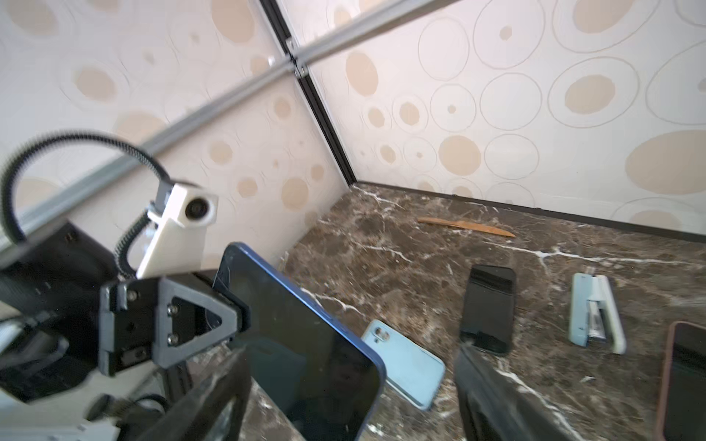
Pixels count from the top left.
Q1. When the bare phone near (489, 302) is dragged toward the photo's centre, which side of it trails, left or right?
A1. Right.

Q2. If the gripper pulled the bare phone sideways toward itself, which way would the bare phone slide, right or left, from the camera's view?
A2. Left.

